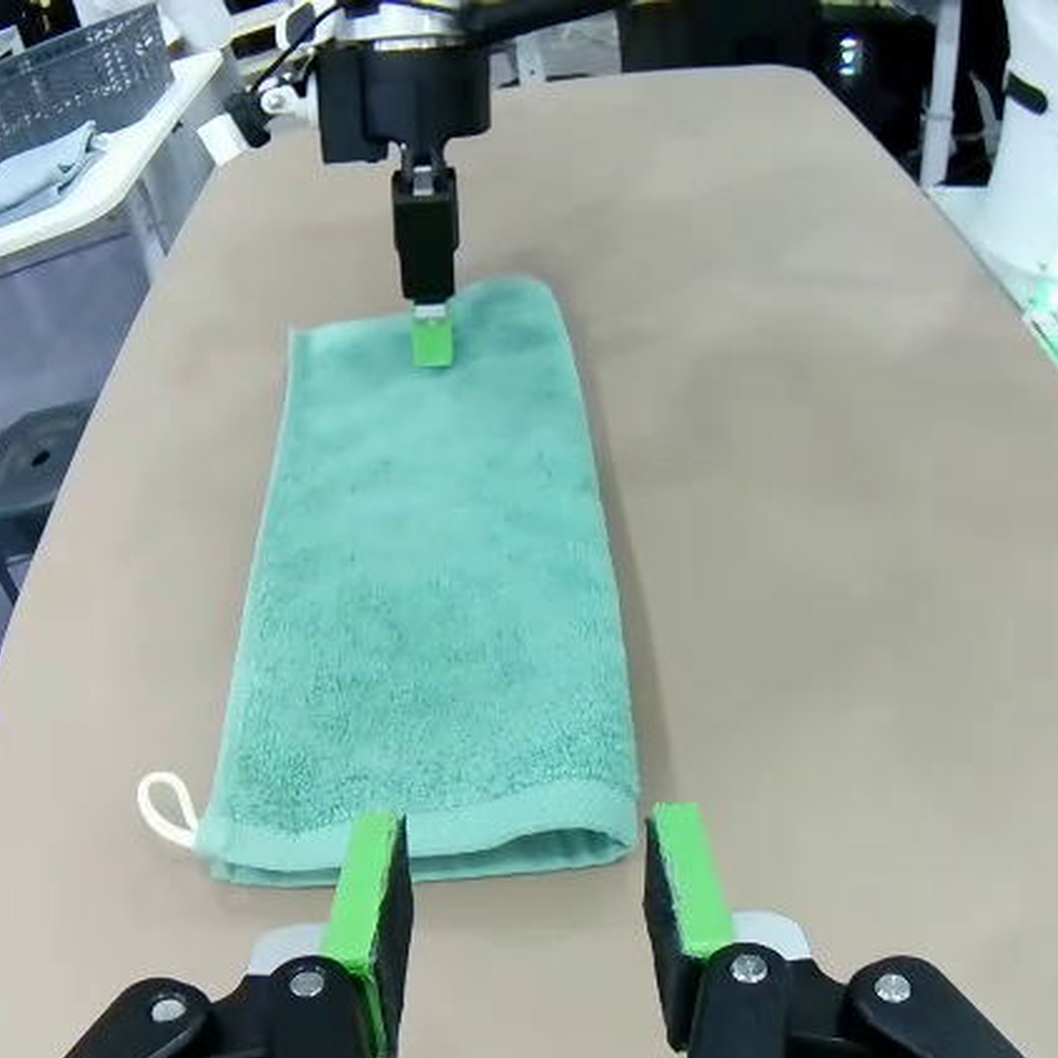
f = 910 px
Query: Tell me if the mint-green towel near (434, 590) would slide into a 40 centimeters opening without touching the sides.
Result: yes
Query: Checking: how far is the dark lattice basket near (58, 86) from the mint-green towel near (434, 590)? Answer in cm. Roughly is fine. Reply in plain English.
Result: Looks like 98 centimeters.
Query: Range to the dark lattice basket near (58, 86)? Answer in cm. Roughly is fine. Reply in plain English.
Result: That's 90 centimeters.
